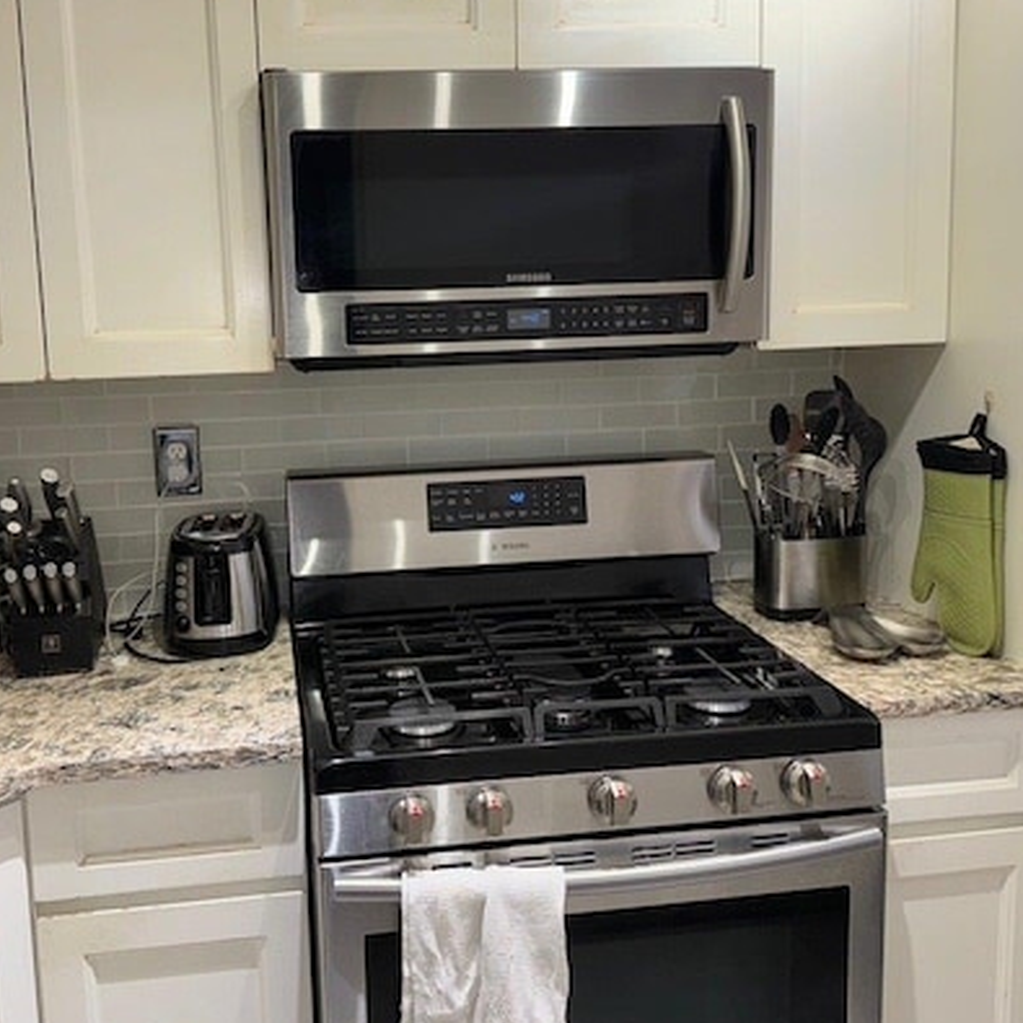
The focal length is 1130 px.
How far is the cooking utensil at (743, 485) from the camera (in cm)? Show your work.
Edge pixels: (733, 443), (762, 527)
Physical size ≈ 16.1 cm
Size in pixels = √((762 - 733)² + (527 - 443)²) = 89 px
Depth = focal length × physical size / size in pixels = 1130 × 16.1 / 89 = 204.4 cm
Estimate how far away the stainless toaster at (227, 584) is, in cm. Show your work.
Edge pixels: (220, 509), (220, 657)
Physical size ≈ 23.2 cm
Size in pixels = 657 - 509 = 148 px
Depth = focal length × physical size / size in pixels = 1130 × 23.2 / 148 = 177.1 cm
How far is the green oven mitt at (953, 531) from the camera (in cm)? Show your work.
Edge pixels: (982, 409), (978, 657)
Physical size ≈ 37.6 cm
Size in pixels = √((982 - 978)² + (657 - 409)²) = 248 px
Depth = focal length × physical size / size in pixels = 1130 × 37.6 / 248 = 171.3 cm
